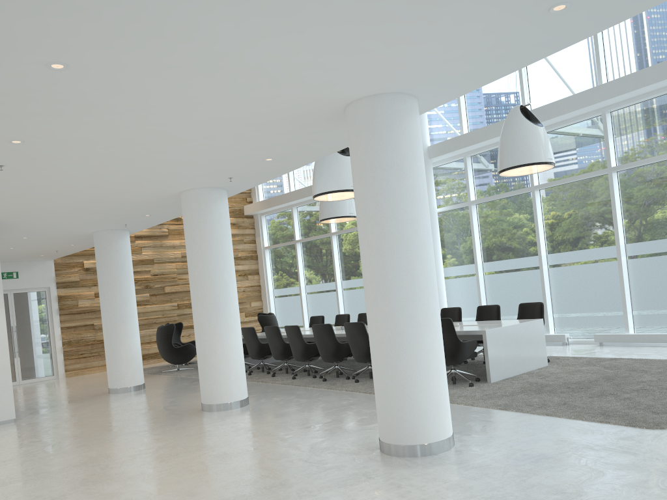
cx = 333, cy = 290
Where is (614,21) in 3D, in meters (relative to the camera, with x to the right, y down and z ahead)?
(1.92, -1.84, 3.94)

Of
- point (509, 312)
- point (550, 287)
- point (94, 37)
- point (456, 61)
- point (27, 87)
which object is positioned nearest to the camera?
point (94, 37)

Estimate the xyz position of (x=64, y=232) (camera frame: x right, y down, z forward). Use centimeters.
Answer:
(-499, -106, 1074)

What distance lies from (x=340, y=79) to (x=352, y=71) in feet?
0.53

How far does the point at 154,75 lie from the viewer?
13.3ft

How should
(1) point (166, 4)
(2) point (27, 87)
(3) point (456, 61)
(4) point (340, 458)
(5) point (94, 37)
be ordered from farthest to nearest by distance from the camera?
(4) point (340, 458), (3) point (456, 61), (2) point (27, 87), (5) point (94, 37), (1) point (166, 4)

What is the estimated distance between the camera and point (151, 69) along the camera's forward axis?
3.94 m

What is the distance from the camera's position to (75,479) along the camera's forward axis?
529cm

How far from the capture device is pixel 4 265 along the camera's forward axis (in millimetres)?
14373

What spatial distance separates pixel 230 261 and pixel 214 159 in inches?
76.8

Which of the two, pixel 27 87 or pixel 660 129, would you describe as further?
pixel 660 129

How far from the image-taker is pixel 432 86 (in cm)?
486

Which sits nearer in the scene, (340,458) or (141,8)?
(141,8)

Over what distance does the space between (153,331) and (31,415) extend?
23.7 feet

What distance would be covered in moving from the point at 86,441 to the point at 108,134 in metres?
3.75

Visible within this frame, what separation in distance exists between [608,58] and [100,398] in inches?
435

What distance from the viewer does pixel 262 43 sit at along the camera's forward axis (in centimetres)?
373

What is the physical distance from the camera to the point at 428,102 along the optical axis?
5286mm

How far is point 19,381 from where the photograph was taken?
14.5 metres

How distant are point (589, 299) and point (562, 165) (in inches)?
105

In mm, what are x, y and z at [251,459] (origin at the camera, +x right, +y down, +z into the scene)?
(-764, 1572, 5359)

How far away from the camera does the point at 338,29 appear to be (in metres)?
3.64

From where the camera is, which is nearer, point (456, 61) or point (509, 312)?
point (456, 61)
